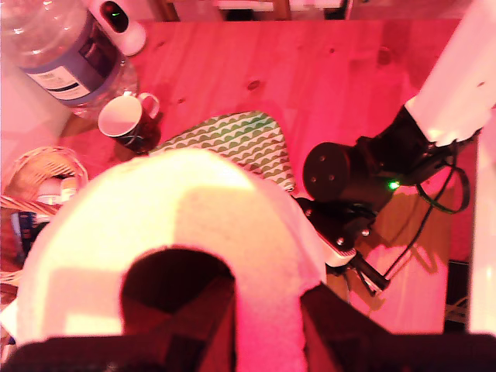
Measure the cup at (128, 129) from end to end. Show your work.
Real size ~ 9.3 cm
Endpoints: (128, 96), (129, 149)
Size in the image = sqrt((129 - 128)**2 + (149 - 96)**2) = 53 px
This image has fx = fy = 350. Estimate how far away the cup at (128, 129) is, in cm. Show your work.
Distance = focal length * real size / size in the image = 350 * 9.3 / 53 = 61.4 cm
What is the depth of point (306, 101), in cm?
61.4
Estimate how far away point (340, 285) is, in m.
0.487
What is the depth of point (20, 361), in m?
0.054
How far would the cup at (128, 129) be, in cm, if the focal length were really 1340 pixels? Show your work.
Distance = focal length * real size / size in the image = 1340 * 9.3 / 53 = 235.1 cm
